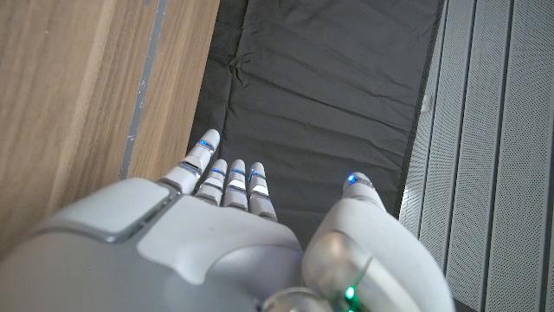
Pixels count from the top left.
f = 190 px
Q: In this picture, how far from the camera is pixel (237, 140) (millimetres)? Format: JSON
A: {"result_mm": 623}
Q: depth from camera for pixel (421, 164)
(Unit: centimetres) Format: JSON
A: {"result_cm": 148.9}
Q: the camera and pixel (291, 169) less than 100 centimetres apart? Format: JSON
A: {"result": true}
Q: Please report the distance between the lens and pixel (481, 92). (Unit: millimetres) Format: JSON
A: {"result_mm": 1197}
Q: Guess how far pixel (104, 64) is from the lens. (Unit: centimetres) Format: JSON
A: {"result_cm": 16.9}
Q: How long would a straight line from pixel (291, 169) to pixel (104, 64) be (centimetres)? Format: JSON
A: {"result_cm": 56.6}
